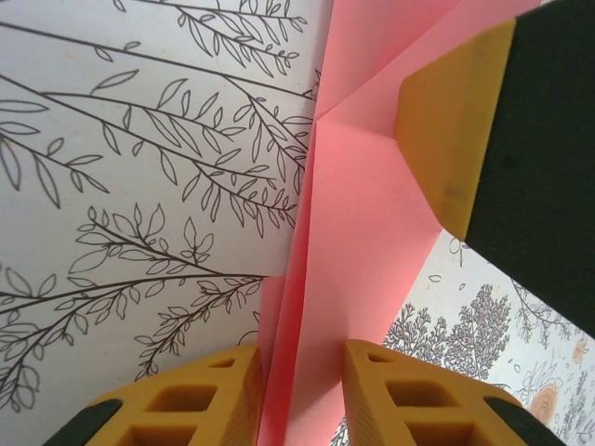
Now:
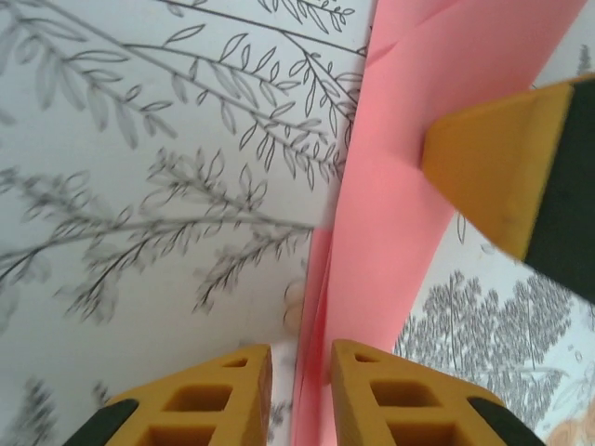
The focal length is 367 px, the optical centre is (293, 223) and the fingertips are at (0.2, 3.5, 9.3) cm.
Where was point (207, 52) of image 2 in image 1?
[142, 99]
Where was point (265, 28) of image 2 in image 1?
[206, 72]
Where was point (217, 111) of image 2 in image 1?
[155, 162]
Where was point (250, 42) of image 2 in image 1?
[190, 87]
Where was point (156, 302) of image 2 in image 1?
[92, 376]
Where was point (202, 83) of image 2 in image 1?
[137, 132]
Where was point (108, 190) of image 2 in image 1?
[27, 256]
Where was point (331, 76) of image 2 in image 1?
[277, 120]
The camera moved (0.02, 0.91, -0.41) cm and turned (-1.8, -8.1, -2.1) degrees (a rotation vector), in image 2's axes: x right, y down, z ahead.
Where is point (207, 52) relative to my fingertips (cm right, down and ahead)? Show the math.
In image 1: (142, 99)
Lens distortion: small
Without the rotation = (142, 99) rotated by (1.8, 8.1, 2.1) degrees = (203, 88)
Parallax in y = 88 - 52 = 36 px
Pixels from centre = 88 - 223 = -135 px
Depth = (focal length * move down - pixels from centre * move ahead) / parallax = (367 * 0.91 - (-135) * (-0.41)) / 36 = (333.97 - 55.35) / 36 = 278.62 / 36 = 7.7 cm
Right of the camera = (x - centre x) * depth / focal length = (207 - 293) * 7.7 / 367 = -1.8 cm
Down from the camera = (y - centre y) * depth / focal length = (52 - 223) * 7.7 / 367 = -3.6 cm
From the fingertips = (right, down, depth) - fingertips = (-1.8, -3.6, 7.7) - (0.2, 3.5, 9.3) = (-2.0, -7.1, -1.6) cm
Is that point where the fingertips would close? no
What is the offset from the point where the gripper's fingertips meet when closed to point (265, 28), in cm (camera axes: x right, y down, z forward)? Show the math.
In image 1: (206, 72)
Lens distortion: small
Without the rotation = (206, 72) rotated by (1.8, 8.1, 2.1) degrees = (264, 60)
Parallax in y = 60 - 28 = 32 px
Pixels from centre = 60 - 223 = -163 px
Depth = (focal length * move down - pixels from centre * move ahead) / parallax = (367 * 0.91 - (-163) * (-0.41)) / 32 = (333.97 - 66.83) / 32 = 267.14 / 32 = 8.3 cm
Right of the camera = (x - centre x) * depth / focal length = (265 - 293) * 8.3 / 367 = -0.6 cm
Down from the camera = (y - centre y) * depth / focal length = (28 - 223) * 8.3 / 367 = -4.4 cm
From the fingertips = (right, down, depth) - fingertips = (-0.6, -4.4, 8.3) - (0.2, 3.5, 9.3) = (-0.8, -7.9, -1.0) cm
Is that point where the fingertips would close? no
